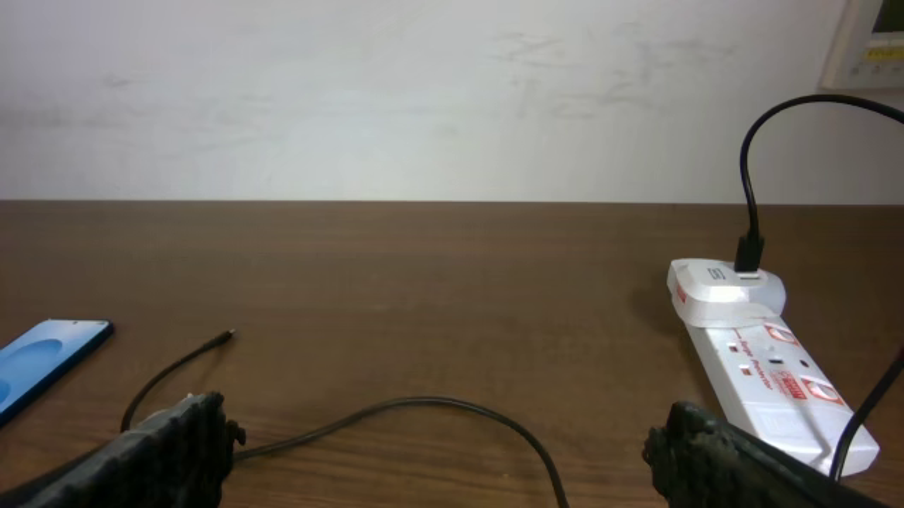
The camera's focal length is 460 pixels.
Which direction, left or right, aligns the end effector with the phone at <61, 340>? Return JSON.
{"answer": "left"}
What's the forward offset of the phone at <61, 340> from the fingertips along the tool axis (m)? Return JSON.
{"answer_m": 0.251}
